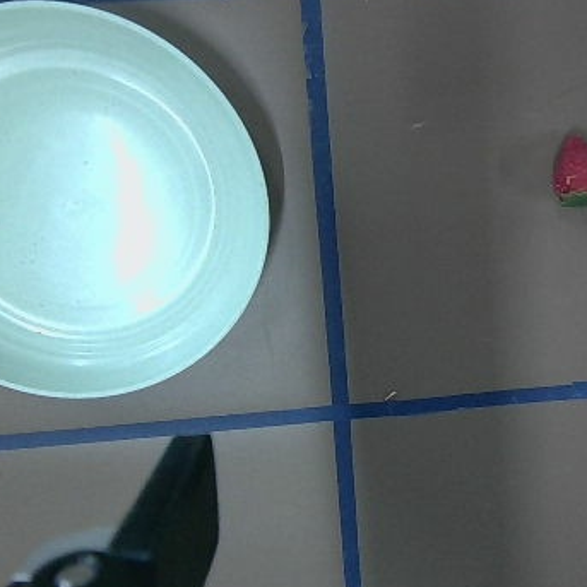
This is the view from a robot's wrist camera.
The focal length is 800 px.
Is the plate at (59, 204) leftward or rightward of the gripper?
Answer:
left
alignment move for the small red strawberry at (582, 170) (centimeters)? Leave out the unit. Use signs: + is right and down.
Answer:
+7.7, -2.9
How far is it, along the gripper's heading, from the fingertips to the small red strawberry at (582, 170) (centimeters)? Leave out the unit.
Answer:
26.0
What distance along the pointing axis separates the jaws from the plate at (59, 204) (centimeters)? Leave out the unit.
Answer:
25.4
